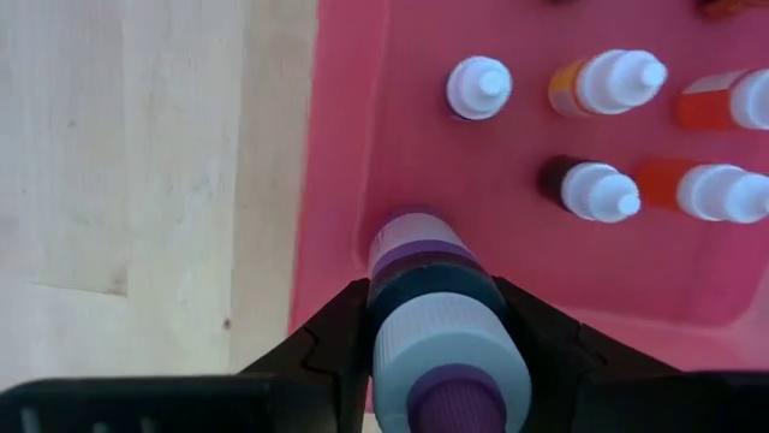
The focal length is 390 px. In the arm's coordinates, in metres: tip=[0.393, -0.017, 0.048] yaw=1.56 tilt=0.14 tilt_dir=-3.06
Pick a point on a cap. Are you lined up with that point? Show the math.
Cap: pixel (443, 325)
Spot straight below the gripper: (423, 288)
Gap right in the image ≈ 0.000 m
Gap up in the image ≈ 0.012 m, ignoring height (the point only appears below the landing spot because of the viewpoint)
Image right, in the arm's axes = (cos(yaw), sin(yaw)) = (cos(1.56), sin(1.56)) = (0.011, 1.000)
Image up, in the arm's axes = (-sin(yaw), cos(yaw)) = (-1.000, 0.011)
Move = gap right * image right + gap up * image up = 0.000 * (0.011, 1.000) + 0.012 * (-1.000, 0.011) = (-0.012, 0.000) m
Goal = tip + move = (0.393, -0.017) + (-0.012, 0.000) = (0.381, -0.017) m
Length of the move = sqrt((-0.012)^2 + 0.000^2) = 0.012 m
Lined up (within 0.02 m)? 0.012 < 0.02, so yes
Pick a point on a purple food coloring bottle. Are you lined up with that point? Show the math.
Purple food coloring bottle: pixel (415, 257)
Spot straight below the gripper: (423, 288)
Gap right in the image ≈ -0.004 m
Gap up in the image ≈ 0.016 m
Image right, in the arm's axes = (cos(yaw), sin(yaw)) = (cos(1.56), sin(1.56)) = (0.011, 1.000)
Image up, in the arm's axes = (-sin(yaw), cos(yaw)) = (-1.000, 0.011)
Move = gap right * image right + gap up * image up = -0.004 * (0.011, 1.000) + 0.016 * (-1.000, 0.011) = (-0.016, -0.004) m
Goal = tip + move = (0.393, -0.017) + (-0.016, -0.004) = (0.377, -0.021) m
Length of the move = sqrt((-0.016)^2 + (-0.004)^2) = 0.016 m
Lined up (within 0.02 m)? 0.016 < 0.02, so yes
